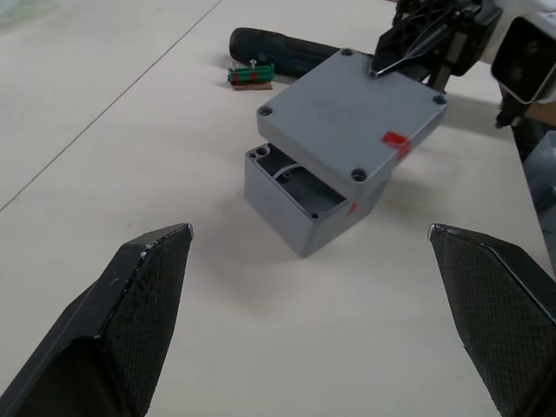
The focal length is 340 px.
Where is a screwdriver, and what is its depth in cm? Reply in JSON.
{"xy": [278, 51], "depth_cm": 34.9}
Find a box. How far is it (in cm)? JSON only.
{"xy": [301, 204], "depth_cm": 20.8}
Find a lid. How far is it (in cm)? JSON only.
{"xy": [353, 121], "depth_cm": 18.2}
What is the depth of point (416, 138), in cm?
17.9
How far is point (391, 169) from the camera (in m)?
0.176
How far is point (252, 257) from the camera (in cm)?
22.7
